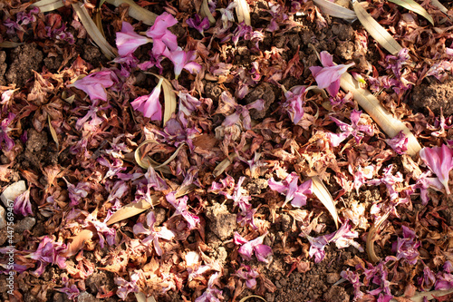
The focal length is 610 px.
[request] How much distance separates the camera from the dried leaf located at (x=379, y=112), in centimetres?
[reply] 53.1 cm
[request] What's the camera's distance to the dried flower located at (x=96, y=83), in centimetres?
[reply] 51.5 cm
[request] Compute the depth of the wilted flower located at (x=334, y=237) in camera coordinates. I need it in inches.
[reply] 20.3 in
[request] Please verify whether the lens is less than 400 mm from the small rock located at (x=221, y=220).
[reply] No
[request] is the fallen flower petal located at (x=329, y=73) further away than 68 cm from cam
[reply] No
